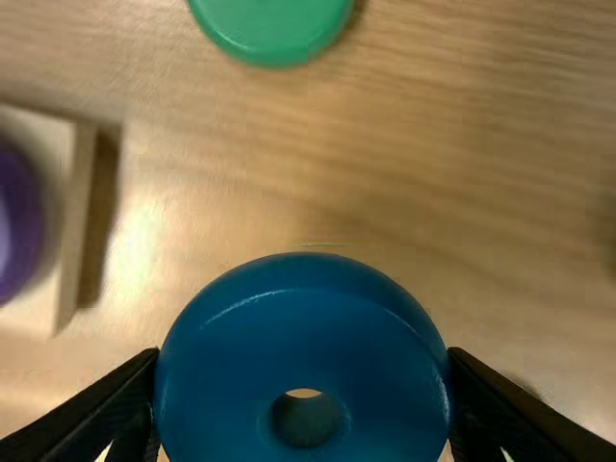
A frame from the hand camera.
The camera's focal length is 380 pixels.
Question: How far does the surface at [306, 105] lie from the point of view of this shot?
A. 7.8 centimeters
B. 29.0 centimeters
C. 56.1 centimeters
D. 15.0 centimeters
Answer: D. 15.0 centimeters

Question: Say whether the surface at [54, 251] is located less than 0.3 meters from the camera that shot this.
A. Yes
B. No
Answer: A. Yes

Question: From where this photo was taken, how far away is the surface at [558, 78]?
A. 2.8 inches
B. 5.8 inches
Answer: B. 5.8 inches

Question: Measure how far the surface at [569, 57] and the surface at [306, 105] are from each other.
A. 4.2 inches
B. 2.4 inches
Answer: A. 4.2 inches

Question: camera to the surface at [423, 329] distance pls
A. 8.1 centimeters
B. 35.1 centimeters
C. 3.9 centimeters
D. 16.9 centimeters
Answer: A. 8.1 centimeters

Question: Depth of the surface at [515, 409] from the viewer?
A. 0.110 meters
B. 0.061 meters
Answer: B. 0.061 meters

